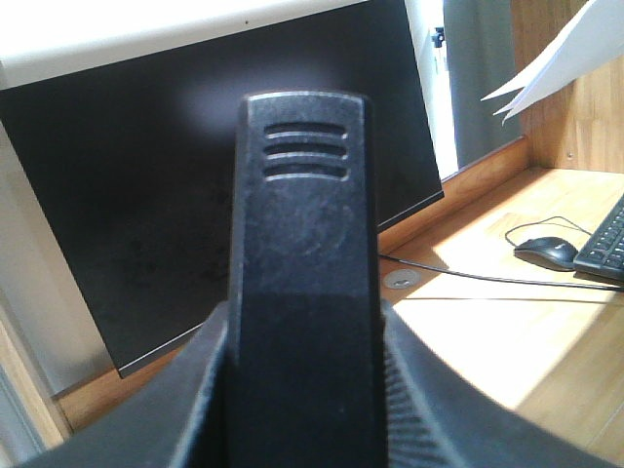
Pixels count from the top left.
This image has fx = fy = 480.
**Question:** Looking at this photo, what's the depth of the stapler at pixel (304, 253), in millimeters?
**Answer:** 91 mm.

**Question:** Which is the closer of the two, the surface at (519, 375) or the surface at (333, 238)?
**Answer:** The surface at (333, 238).

**Question:** How far away from the viewer does the surface at (253, 229) sit, in millimeters?
**Answer:** 93 mm.

**Question:** How far off is the surface at (506, 16) from whoever took this picture, in millimeters?
**Answer:** 1133 mm.

**Question:** What's the z-distance of the surface at (570, 151) from the camera, in millimeters?
**Answer:** 1109 mm.

**Question:** Which has the lower depth value, the surface at (419, 320) or the surface at (106, 168)?
**Answer:** The surface at (106, 168).

**Question:** Let me check the distance from the surface at (519, 375) to the stapler at pixel (304, 253). Measure in millimeters.
**Answer:** 574 mm.

